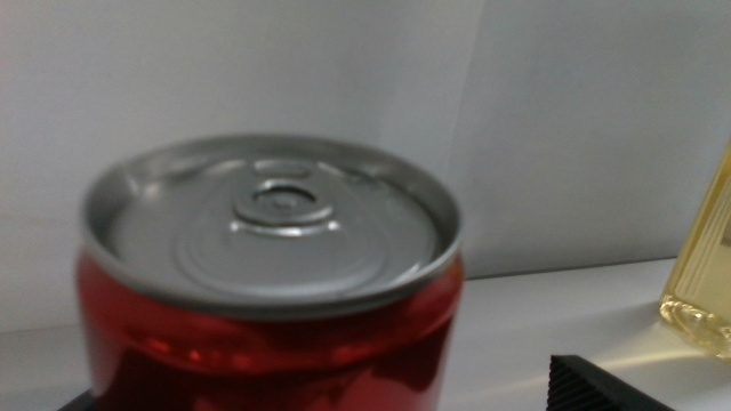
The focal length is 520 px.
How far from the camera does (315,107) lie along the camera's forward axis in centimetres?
23.4

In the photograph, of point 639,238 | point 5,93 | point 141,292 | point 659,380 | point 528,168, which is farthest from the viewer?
point 639,238

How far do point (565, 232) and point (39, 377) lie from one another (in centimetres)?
29.9

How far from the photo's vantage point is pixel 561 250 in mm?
346

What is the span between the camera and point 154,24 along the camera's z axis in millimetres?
194

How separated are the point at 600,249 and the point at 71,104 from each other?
0.32 meters

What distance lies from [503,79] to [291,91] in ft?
0.35

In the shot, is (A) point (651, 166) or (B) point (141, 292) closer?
(B) point (141, 292)

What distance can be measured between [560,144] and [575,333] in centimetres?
10.6

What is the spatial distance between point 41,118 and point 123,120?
0.093ft

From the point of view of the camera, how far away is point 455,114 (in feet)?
0.86

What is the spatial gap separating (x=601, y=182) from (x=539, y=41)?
0.12 m

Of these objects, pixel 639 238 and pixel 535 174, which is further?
pixel 639 238

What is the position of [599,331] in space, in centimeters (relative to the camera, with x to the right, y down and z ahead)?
(12.9, 6.9, 28.6)

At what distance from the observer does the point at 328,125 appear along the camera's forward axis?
0.24m

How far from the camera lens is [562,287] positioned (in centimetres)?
31.0

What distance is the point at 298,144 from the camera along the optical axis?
24.1 centimetres

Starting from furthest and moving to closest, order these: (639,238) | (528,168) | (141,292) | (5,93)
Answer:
(639,238)
(528,168)
(141,292)
(5,93)

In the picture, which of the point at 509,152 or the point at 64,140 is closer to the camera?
the point at 64,140

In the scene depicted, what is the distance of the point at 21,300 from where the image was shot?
0.24 metres

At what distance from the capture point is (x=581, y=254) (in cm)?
35.3

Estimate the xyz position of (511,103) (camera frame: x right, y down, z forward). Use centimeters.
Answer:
(7.6, -5.4, 27.1)

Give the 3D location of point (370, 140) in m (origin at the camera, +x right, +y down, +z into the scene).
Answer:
(0.003, -0.032, 0.253)
